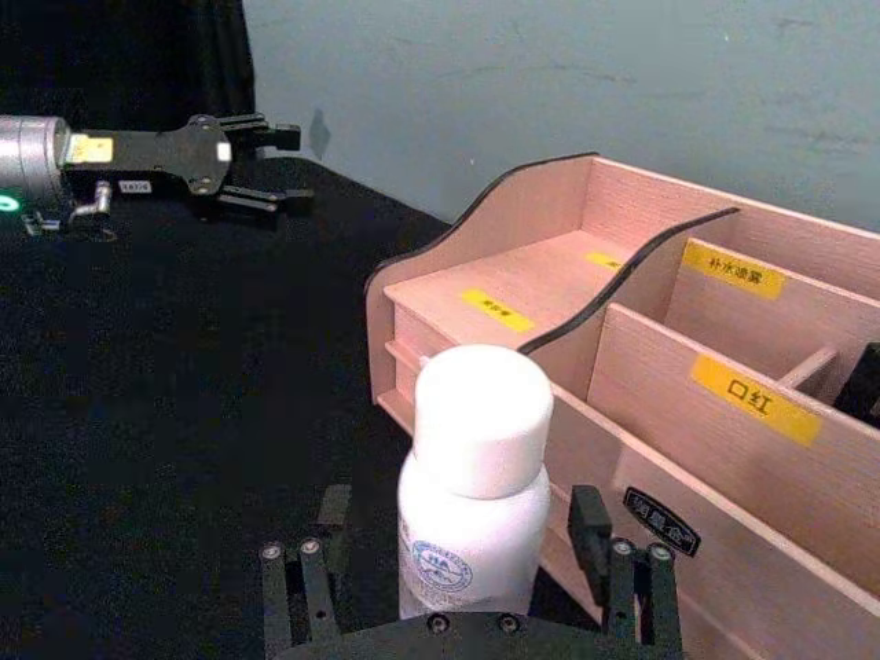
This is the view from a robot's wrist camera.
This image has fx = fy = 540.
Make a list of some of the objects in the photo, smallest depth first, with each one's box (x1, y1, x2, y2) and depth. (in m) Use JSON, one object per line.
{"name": "black object", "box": [623, 487, 701, 557], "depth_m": 0.197}
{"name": "black object", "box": [835, 342, 880, 428], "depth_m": 0.201}
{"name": "wooden desk organizer", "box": [367, 155, 880, 660], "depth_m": 0.229}
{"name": "black object", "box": [63, 114, 312, 217], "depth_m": 0.351}

